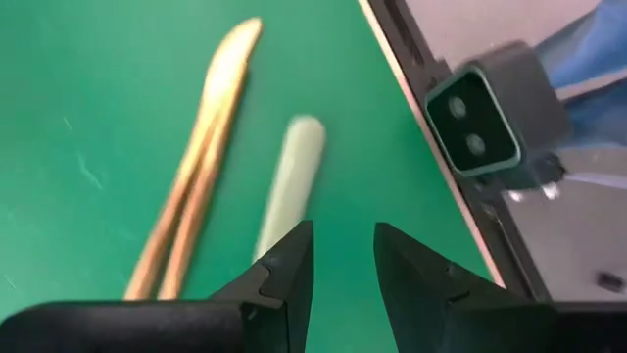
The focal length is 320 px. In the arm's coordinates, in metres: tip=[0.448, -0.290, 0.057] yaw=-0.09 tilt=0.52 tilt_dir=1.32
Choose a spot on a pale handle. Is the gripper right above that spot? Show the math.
Pale handle: pixel (291, 181)
Where the gripper would land: (327, 234)
Error right in the picture ≈ -0.018 m
Error up in the picture ≈ 0.026 m
Picture right, in the arm's axes = (cos(yaw), sin(yaw)) = (cos(-0.09), sin(-0.09)) = (0.996, -0.090)
Picture up, in the arm's axes = (-sin(yaw), cos(yaw)) = (0.090, 0.996)
Move = error right · picture right + error up · picture up = -0.018 · (0.996, -0.090) + 0.026 · (0.090, 0.996) = (-0.016, 0.028) m
Target = tip + move = (0.448, -0.290) + (-0.016, 0.028) = (0.432, -0.262) m
Distance to move = √((-0.016)² + 0.028²) = 0.032 m
Lined up (within 0.02 m)? 0.032 ≥ 0.02, so no
